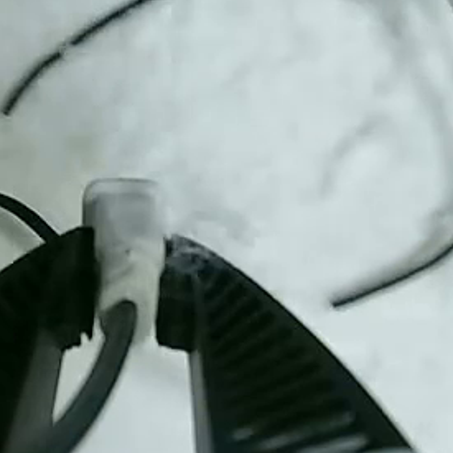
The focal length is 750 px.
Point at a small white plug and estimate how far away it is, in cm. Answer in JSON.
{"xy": [121, 211], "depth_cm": 13.3}
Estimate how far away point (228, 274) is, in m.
0.124
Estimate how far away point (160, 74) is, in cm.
27.3
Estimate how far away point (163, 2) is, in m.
0.286
